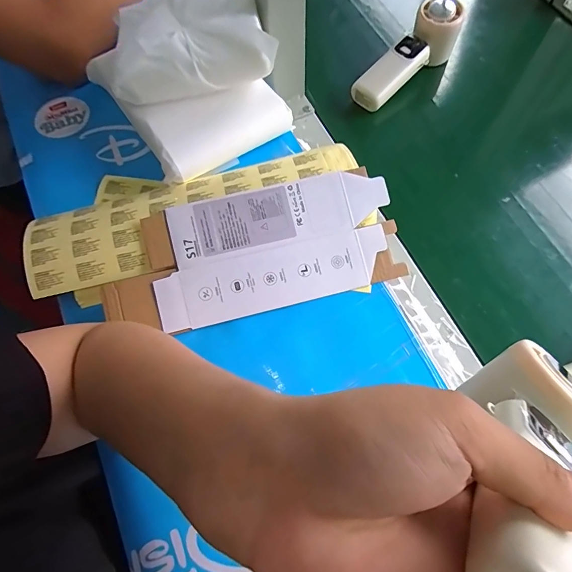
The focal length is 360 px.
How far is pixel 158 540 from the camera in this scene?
0.28 metres

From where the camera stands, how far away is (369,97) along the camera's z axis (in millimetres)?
449

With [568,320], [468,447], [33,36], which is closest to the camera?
[468,447]

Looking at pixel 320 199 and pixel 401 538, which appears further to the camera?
pixel 320 199

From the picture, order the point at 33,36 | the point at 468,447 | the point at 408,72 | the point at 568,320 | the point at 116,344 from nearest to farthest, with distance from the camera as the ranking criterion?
the point at 468,447, the point at 116,344, the point at 568,320, the point at 408,72, the point at 33,36

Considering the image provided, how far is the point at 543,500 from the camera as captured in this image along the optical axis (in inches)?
3.83

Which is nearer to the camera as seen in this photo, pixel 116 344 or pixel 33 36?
pixel 116 344

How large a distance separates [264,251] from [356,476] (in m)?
0.28

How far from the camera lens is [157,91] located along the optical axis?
37.3 cm

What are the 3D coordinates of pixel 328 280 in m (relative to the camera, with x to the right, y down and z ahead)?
(0.042, -0.005, 0.348)

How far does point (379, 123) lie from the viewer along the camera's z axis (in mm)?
477

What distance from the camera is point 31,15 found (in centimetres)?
52.7

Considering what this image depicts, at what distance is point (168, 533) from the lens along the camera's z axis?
27.8 cm

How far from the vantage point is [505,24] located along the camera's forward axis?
58.0cm

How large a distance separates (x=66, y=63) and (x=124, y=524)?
725 mm

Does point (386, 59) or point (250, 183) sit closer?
point (250, 183)

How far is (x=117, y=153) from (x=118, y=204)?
0.303ft

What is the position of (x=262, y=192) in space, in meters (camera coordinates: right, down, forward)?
(-0.023, -0.091, 0.359)

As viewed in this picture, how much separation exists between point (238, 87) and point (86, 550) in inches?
16.46

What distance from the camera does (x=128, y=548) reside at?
0.923 ft

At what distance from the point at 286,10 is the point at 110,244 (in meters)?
0.28

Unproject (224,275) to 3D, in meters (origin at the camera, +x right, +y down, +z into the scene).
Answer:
(-0.058, -0.009, 0.346)

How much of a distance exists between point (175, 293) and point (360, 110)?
0.33 m
